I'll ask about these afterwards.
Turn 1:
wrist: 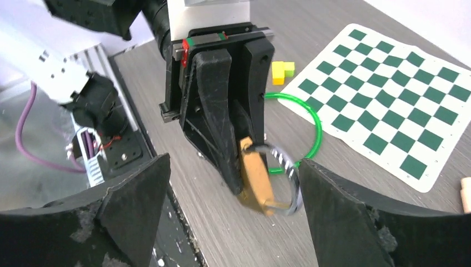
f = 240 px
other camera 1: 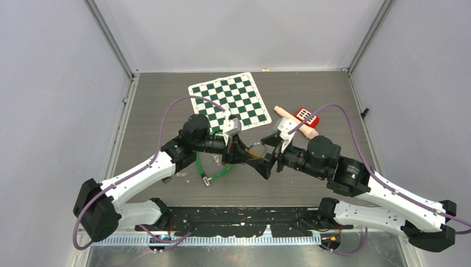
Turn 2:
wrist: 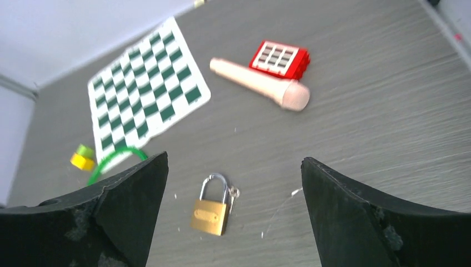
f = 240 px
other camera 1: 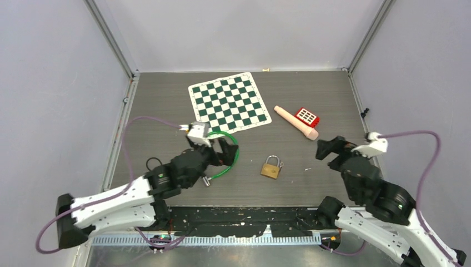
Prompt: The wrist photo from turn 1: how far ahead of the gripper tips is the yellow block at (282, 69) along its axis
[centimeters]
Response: 38.4cm

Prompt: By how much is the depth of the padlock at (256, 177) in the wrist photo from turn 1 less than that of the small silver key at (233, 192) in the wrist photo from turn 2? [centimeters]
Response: 22.8cm

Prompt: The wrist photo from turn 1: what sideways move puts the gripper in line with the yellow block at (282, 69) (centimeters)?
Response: 10.7cm right

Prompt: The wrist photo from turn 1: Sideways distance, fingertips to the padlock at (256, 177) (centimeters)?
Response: 1.9cm right

